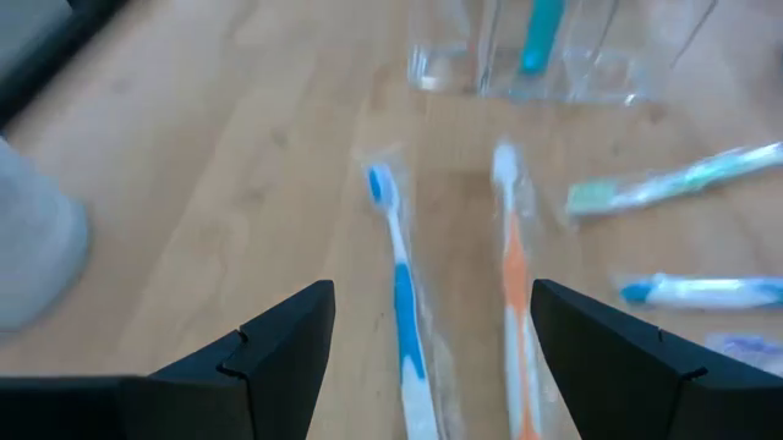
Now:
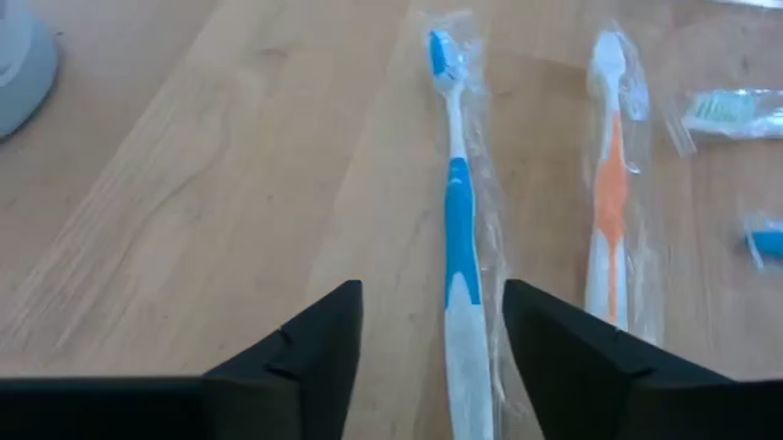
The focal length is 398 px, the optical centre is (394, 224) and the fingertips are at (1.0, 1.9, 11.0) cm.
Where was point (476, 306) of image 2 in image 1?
[422, 379]
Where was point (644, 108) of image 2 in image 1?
[532, 205]
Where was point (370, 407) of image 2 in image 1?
out of view
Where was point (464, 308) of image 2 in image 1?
[414, 382]
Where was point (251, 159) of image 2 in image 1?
[245, 286]
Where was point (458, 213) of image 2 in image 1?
[404, 308]
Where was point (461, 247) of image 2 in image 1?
[408, 335]
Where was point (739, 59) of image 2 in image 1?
[610, 146]
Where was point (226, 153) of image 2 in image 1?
[226, 283]
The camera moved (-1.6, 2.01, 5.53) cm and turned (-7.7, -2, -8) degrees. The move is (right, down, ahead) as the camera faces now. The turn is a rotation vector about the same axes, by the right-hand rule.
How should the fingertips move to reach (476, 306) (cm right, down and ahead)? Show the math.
Match in image 1: (422, 379)
Lens distortion: small
With the camera's turn undone = (422, 379) rotated by (7.7, 2, 8) degrees = (417, 324)
Shift in x = 417 − 476 = -59 px
Pixels from centre = 417 − 394 = 23 px
Depth = (focal length × move right − pixels from centre × move ahead) / shift = (398 × (-1.6) − 23 × 5.53) / (-59) = (-636.8 − 127.19) / (-59) = -763.99 / (-59) = 12.9 cm
Right of the camera = (x − centre x) × depth / focal length = (476 − 394) × 12.9 / 398 = 2.7 cm
Down from the camera = (y − centre y) × depth / focal length = (306 − 224) × 12.9 / 398 = 2.7 cm
From the fingertips = (right, down, depth) − fingertips = (2.7, 2.7, 12.9) − (1.0, 1.9, 11.0) = (1.7, 0.8, 1.9) cm
Between the fingers? no
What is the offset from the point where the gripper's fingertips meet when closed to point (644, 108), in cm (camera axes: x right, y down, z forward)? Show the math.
Match in image 1: (532, 205)
Lens distortion: small
With the camera's turn undone = (532, 205) rotated by (7.7, 2, 8) degrees = (555, 171)
Shift in x = 555 − 644 = -89 px
Pixels from centre = 555 − 394 = 161 px
Depth = (focal length × move right − pixels from centre × move ahead) / shift = (398 × (-1.6) − 161 × 5.53) / (-89) = (-636.8 − 890.33) / (-89) = -1527.13 / (-89) = 17.2 cm
Right of the camera = (x − centre x) × depth / focal length = (644 − 394) × 17.2 / 398 = 10.8 cm
Down from the camera = (y − centre y) × depth / focal length = (108 − 224) × 17.2 / 398 = -5.0 cm
From the fingertips = (right, down, depth) − fingertips = (10.8, -5.0, 17.2) − (1.0, 1.9, 11.0) = (9.8, -6.9, 6.2) cm
Between the fingers? no
